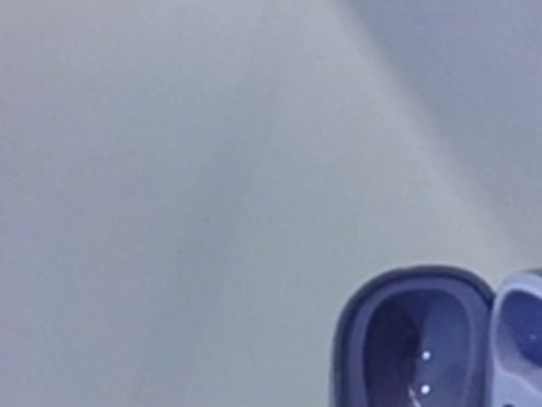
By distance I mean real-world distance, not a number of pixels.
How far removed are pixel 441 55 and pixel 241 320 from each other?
1.053ft

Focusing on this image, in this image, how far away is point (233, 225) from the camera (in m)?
0.609

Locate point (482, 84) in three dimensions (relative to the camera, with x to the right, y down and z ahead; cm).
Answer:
(20.9, -12.0, 67.5)

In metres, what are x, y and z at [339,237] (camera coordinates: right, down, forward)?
(0.060, 0.030, 0.623)

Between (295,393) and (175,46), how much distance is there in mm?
325

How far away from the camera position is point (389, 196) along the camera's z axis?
0.638m

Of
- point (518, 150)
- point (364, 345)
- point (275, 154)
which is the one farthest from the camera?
point (518, 150)

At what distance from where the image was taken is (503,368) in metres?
0.093

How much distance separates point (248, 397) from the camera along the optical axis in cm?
58.5

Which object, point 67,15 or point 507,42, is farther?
point 507,42

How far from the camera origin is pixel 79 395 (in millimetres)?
561

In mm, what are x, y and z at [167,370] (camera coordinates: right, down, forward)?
(-88, 139, 578)

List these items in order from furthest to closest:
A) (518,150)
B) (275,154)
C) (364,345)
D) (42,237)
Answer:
(518,150) > (275,154) > (42,237) > (364,345)

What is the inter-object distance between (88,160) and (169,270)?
118mm

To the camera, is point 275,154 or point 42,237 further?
point 275,154

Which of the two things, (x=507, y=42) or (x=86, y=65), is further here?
(x=507, y=42)

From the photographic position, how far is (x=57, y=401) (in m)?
0.557

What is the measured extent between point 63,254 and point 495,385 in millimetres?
526

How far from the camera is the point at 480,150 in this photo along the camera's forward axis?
0.662 meters

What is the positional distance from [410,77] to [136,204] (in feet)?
0.929

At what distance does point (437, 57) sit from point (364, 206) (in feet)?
0.561

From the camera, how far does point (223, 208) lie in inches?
23.99

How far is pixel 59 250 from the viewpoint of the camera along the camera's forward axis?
1.897 feet
